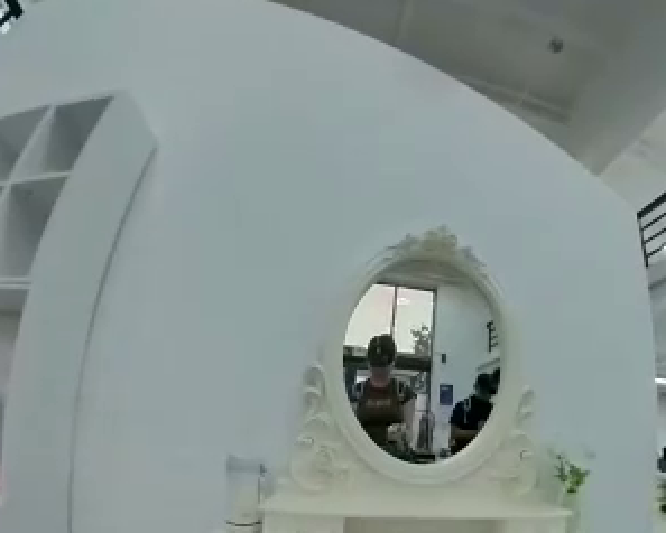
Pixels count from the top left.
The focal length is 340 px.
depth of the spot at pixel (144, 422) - 0.820 m.
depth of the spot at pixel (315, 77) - 1.377 m.
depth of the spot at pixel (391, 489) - 0.676 m.
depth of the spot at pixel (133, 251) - 1.055 m.
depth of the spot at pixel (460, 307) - 0.919 m.
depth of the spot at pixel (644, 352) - 0.837 m.
